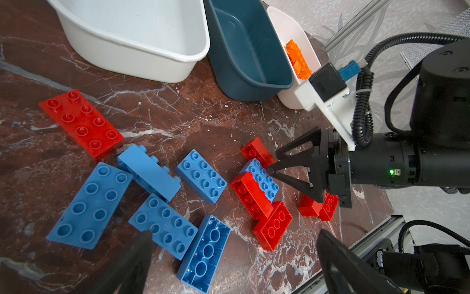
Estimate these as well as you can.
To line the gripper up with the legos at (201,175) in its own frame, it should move 0.039 metres left and 0.033 metres down.
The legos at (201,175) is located 0.117 metres from the end effector's fingertips.
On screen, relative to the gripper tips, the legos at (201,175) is higher.
